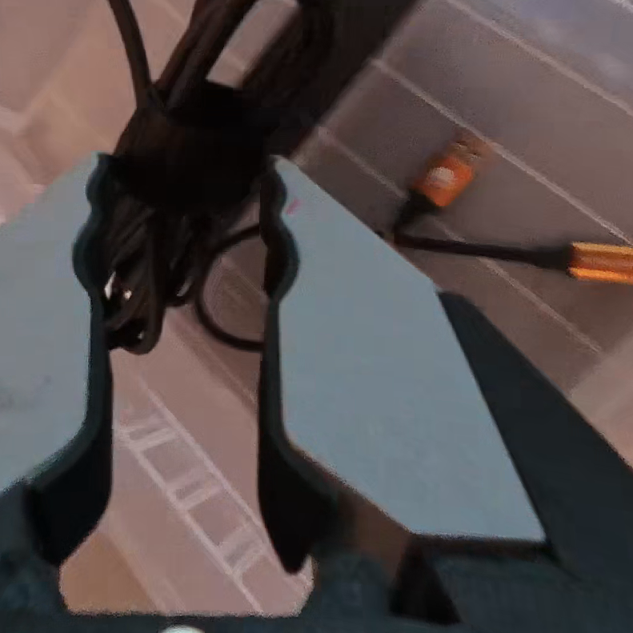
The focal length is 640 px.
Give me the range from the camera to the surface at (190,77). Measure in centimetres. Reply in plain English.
The estimated depth of the surface at (190,77) from the camera is 11.5 centimetres.
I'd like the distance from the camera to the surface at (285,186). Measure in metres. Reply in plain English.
In this image, the depth of the surface at (285,186) is roughly 0.118 metres.
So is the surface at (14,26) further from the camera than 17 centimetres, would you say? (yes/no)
Yes
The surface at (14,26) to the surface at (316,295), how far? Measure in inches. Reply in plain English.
Measured in 3D, the distance from the surface at (14,26) to the surface at (316,295) is 10.0 inches.
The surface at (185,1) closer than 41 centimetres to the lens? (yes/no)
Yes
